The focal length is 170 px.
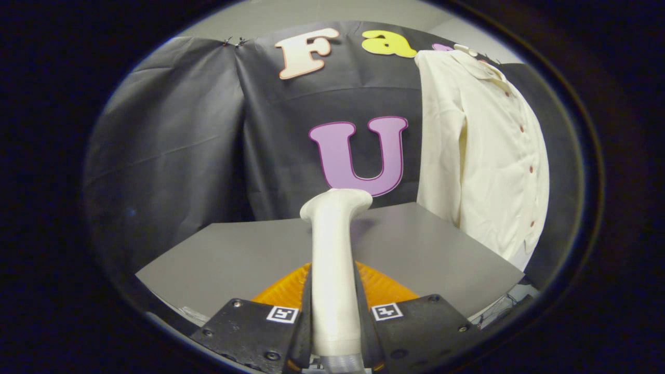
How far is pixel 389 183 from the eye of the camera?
571mm

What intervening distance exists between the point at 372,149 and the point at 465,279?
1.654 feet

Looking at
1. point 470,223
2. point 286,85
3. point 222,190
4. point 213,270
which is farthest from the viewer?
point 286,85

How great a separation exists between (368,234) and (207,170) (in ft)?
1.434

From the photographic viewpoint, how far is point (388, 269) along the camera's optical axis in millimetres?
154

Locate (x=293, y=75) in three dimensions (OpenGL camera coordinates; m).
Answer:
(-0.158, 0.494, -0.459)

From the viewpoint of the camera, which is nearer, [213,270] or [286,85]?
[213,270]

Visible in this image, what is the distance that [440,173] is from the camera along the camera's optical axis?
24.3 centimetres

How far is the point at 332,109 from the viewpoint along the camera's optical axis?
0.501 meters

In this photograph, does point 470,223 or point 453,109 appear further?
point 470,223

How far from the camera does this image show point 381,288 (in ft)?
0.309

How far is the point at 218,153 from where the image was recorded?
387mm

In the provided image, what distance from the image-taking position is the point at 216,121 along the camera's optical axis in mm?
376

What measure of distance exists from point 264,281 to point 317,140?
502mm

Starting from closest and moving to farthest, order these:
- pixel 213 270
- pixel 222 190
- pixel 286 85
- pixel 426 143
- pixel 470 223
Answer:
pixel 213 270
pixel 470 223
pixel 426 143
pixel 222 190
pixel 286 85

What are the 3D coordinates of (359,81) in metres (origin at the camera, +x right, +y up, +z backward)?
(0.077, 0.442, -0.458)

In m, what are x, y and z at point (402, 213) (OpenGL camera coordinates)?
(0.126, -0.043, -0.308)

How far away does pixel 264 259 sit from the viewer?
19.8cm

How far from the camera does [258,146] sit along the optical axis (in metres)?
0.512

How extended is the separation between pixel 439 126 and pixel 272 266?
323 millimetres

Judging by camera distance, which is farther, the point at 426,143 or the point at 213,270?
the point at 426,143

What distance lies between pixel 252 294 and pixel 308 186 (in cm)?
49.3

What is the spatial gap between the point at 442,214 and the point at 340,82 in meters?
0.549
